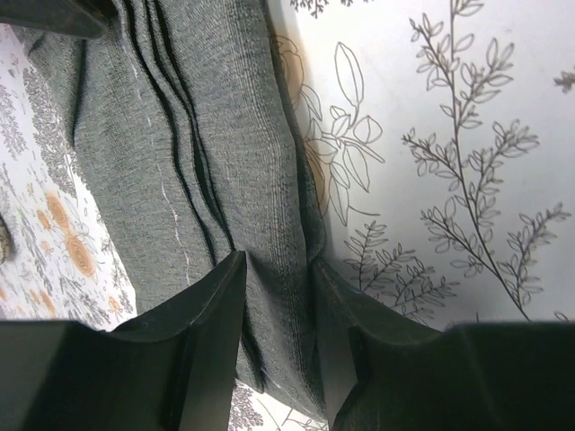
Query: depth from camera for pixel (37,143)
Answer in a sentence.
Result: From the viewpoint of this photo, pixel (37,143) is 26.6 cm away.
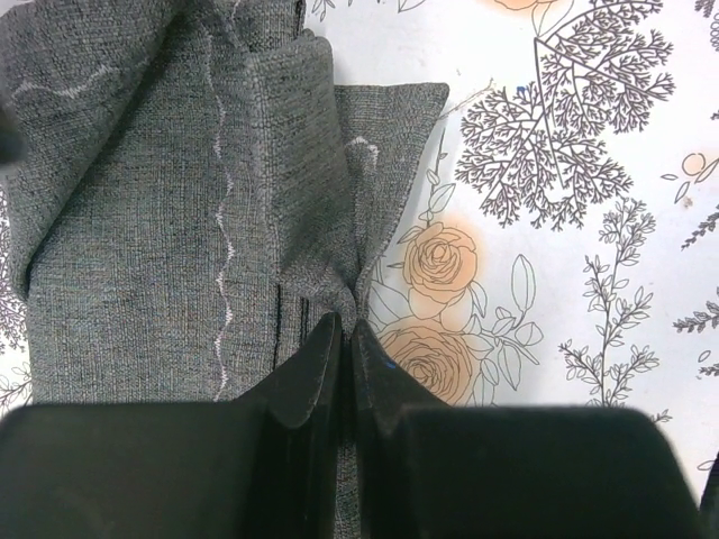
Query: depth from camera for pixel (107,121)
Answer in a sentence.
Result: From the viewpoint of this photo, pixel (107,121) is 13.7 cm away.
